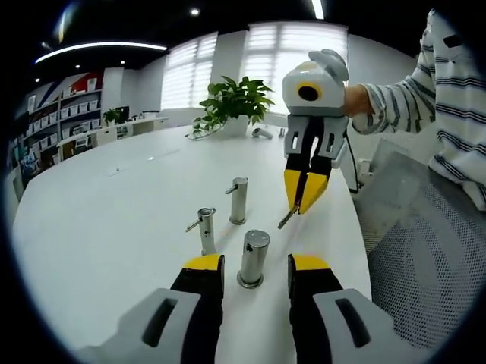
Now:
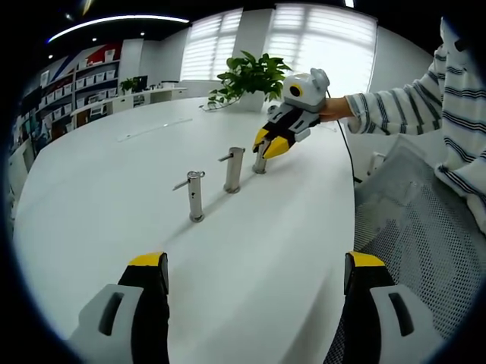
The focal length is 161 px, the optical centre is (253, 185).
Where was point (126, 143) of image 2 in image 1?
[116, 178]
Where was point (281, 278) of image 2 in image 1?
hidden
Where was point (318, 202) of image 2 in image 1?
[323, 220]
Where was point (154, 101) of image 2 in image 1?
[137, 133]
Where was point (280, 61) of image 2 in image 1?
[260, 83]
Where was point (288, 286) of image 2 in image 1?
hidden
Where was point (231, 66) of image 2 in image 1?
[212, 92]
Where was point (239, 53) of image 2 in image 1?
[219, 78]
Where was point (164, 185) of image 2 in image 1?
[165, 223]
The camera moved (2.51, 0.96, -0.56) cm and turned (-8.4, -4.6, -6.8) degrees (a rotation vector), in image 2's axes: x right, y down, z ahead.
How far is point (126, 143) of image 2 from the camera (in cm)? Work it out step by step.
In image 1: (116, 178)
Lens distortion: too large to triangulate
Estimated depth ≈ 31.9 cm
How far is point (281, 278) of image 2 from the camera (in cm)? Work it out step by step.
In image 1: hidden, so can't triangulate
Estimated depth ≈ 14.2 cm
